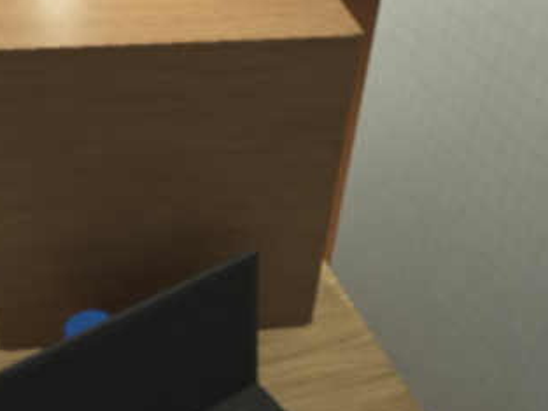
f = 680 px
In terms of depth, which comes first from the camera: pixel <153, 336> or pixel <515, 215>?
pixel <153, 336>
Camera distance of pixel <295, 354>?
94.1 cm
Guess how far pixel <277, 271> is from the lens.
90.5 cm
